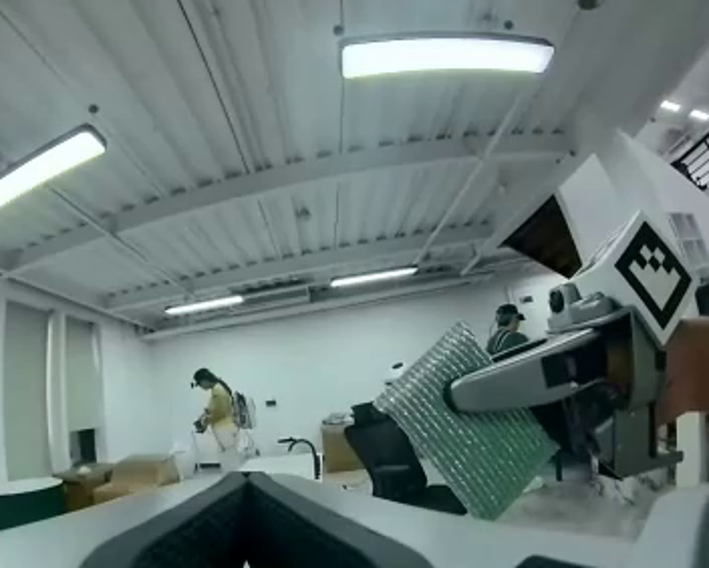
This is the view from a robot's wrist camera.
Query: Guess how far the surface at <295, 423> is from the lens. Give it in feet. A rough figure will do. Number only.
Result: 15
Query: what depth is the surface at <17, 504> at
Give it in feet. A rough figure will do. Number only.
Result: 3
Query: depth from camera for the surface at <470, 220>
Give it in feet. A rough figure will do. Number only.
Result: 14
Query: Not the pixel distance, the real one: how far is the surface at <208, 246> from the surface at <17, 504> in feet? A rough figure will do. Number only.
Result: 10
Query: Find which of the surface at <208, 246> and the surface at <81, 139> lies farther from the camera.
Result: surface at <208, 246>
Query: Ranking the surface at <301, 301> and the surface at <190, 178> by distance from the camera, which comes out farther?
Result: surface at <301, 301>
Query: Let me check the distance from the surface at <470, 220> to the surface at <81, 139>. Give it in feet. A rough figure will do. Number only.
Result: 14
